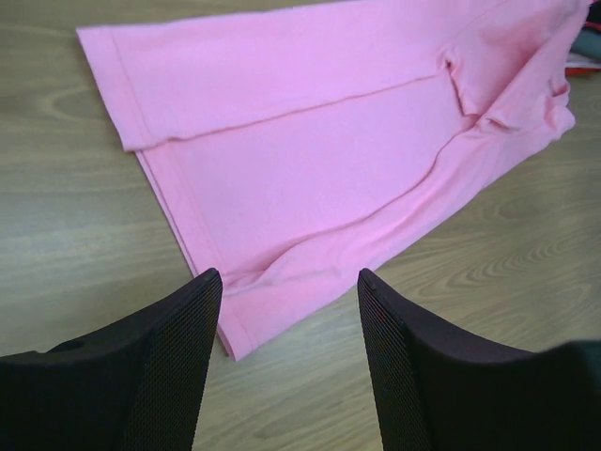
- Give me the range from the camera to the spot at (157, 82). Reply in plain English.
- The estimated depth of the spot at (157, 82) from the camera is 29.3 cm.
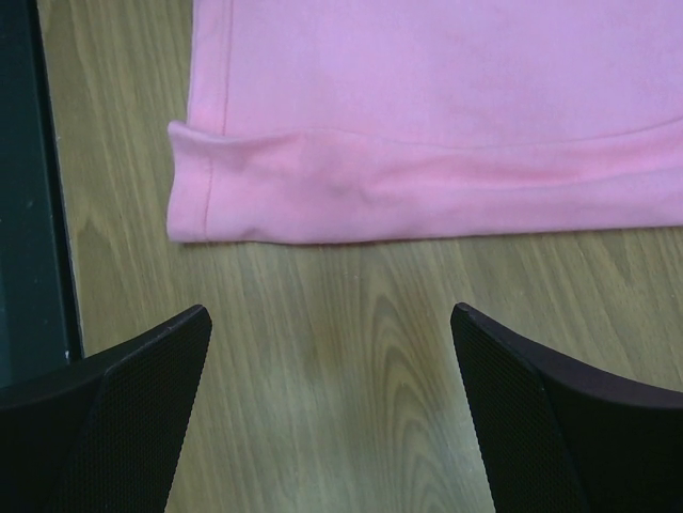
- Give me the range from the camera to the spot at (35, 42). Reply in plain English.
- The estimated depth of the spot at (35, 42) from the camera is 28.6 cm.
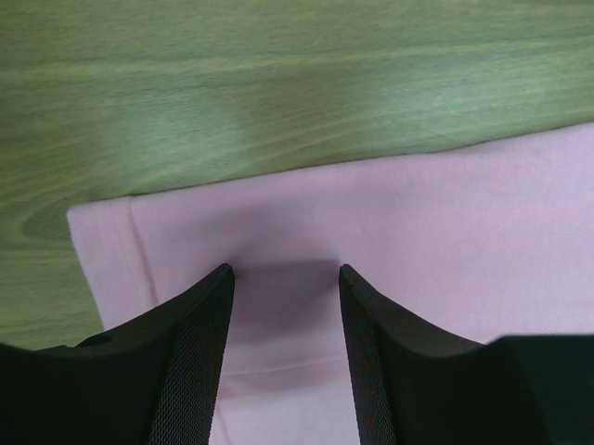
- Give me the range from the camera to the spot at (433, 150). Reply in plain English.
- The estimated depth of the spot at (433, 150) from the camera is 14.6 cm.
